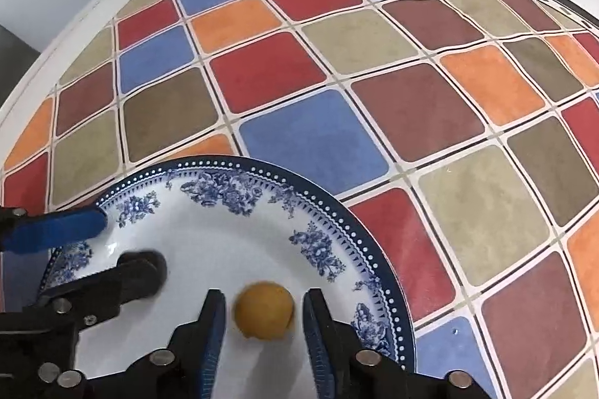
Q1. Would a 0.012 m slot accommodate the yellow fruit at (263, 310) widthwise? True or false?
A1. false

